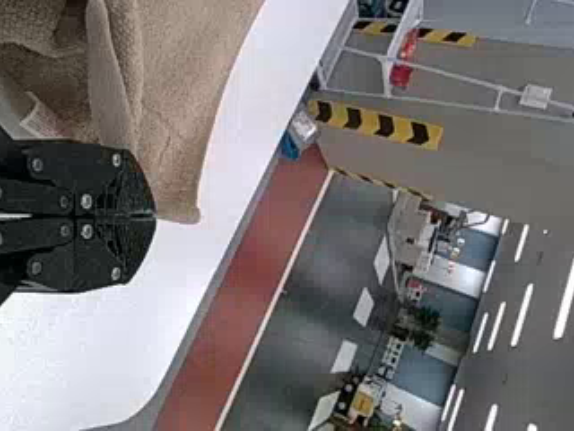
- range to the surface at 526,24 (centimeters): 204
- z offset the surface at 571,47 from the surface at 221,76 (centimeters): 172
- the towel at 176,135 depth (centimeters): 30
